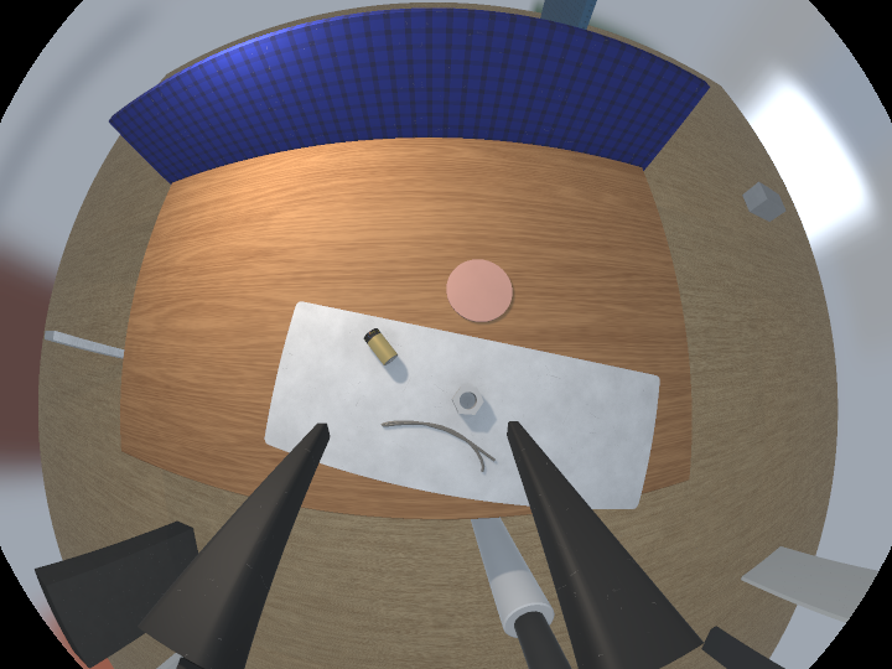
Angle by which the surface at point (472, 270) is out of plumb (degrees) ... 90
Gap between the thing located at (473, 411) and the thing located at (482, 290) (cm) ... 9.9
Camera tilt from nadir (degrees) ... 12
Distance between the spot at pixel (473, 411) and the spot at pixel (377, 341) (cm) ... 16.7
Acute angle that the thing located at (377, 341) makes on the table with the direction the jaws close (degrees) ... 52
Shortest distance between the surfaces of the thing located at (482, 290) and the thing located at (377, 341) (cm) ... 10.8
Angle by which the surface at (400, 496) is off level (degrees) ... 0
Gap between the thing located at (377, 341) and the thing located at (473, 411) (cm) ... 9.9
